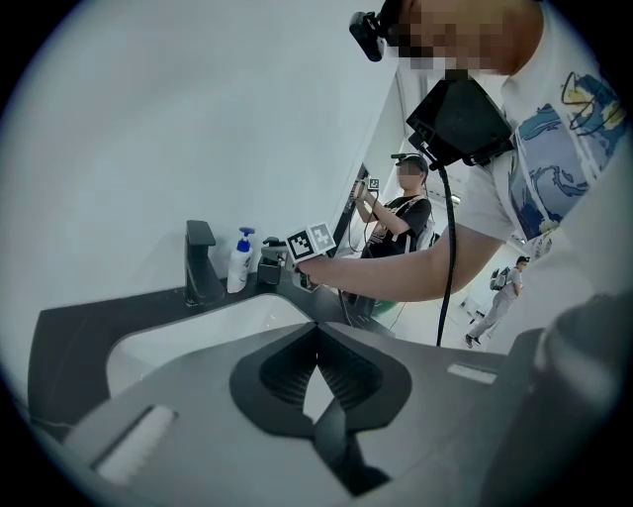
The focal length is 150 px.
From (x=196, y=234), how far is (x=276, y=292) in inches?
11.19

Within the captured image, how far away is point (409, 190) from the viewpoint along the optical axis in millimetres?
832

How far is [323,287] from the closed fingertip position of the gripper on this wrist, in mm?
450

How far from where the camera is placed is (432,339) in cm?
155.6

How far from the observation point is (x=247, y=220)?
37.5 cm

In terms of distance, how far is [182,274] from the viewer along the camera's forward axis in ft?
0.920

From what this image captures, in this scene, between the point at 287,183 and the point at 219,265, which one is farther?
the point at 287,183

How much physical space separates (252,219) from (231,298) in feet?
0.711

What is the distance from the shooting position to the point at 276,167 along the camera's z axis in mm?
365

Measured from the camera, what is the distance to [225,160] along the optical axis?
25.8 cm

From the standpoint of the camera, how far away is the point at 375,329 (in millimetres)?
424

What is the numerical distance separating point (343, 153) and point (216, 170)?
19.83 inches

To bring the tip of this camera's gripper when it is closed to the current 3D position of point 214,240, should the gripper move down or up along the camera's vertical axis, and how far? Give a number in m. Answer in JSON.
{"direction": "up", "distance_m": 0.073}

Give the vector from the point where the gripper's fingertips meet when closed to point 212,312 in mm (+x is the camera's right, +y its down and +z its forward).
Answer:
(-245, 82, 170)

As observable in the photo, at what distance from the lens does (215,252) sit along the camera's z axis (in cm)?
33.7

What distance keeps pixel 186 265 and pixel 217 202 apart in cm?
15.1

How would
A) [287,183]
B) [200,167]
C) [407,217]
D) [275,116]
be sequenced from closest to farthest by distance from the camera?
[200,167]
[275,116]
[287,183]
[407,217]

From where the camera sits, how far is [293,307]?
40.9 centimetres

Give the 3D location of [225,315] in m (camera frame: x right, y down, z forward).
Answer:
(-0.220, 0.150, 0.305)

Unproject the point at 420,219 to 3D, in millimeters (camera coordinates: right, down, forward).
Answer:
(591, -188, 752)

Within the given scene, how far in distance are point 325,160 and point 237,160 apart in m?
0.330

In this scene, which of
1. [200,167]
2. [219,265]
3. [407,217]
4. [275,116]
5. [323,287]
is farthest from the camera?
[407,217]

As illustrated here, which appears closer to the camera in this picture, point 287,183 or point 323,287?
point 287,183

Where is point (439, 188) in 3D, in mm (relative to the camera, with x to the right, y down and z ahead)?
(3284, -1713, 3208)

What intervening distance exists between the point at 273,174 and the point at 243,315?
381 mm

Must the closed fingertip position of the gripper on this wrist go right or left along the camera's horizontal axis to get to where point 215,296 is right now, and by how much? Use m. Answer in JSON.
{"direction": "left", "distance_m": 0.160}
